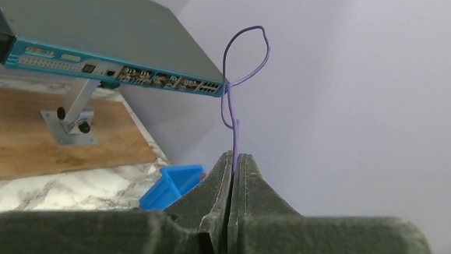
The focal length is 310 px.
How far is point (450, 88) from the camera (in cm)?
66.8
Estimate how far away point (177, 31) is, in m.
0.721
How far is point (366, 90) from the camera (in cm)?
73.4
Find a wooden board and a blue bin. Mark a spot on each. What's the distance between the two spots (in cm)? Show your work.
Wooden board: pixel (29, 152), depth ≈ 57.7 cm
Blue bin: pixel (188, 175), depth ≈ 78.6 cm
Offset across the image ≈ 27.3 cm
Depth offset = 78.6 − 57.7 = 20.9 cm
Straight-line distance = √(offset across the image² + depth offset²) = √(27.3² + 20.9²) = 34.4 cm
